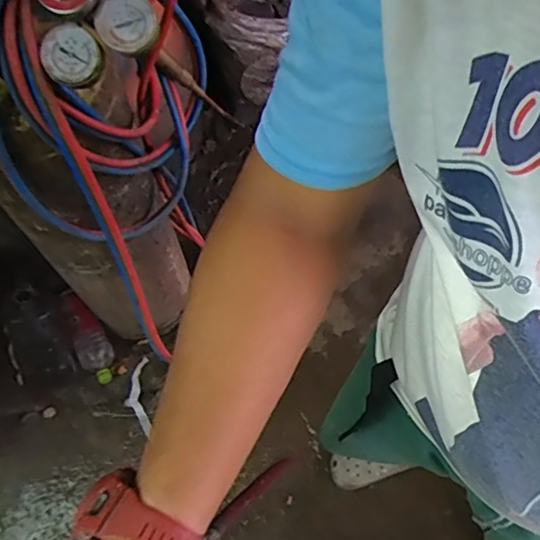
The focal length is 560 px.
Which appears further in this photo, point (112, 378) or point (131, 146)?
point (112, 378)

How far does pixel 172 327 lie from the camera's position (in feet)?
4.602

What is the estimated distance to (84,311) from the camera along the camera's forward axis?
1.421 m

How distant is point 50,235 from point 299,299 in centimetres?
70.4

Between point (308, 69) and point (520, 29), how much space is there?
11.5 centimetres

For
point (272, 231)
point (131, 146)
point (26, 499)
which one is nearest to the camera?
point (272, 231)

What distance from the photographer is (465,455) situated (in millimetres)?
390

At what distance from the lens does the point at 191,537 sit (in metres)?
0.316

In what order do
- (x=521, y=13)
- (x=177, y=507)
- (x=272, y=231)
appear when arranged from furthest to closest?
1. (x=272, y=231)
2. (x=177, y=507)
3. (x=521, y=13)

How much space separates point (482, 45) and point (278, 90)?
0.132m

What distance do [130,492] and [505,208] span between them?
0.255 m

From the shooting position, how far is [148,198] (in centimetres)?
101.6

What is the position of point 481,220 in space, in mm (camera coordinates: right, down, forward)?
(104, -24, 267)

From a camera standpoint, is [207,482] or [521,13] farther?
[207,482]

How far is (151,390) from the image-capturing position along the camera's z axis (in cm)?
135.2

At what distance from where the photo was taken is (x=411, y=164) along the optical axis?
0.308 meters

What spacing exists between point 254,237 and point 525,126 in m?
0.183

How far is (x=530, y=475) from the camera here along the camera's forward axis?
34.1 centimetres

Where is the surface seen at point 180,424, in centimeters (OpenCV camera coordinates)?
(-5.2, 9.1, 33.5)

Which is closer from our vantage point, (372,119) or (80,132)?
(372,119)

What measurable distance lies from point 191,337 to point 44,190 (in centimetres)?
56.8

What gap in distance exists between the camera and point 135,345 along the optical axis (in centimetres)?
142.2

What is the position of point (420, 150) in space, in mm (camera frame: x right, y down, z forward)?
(81, -64, 295)
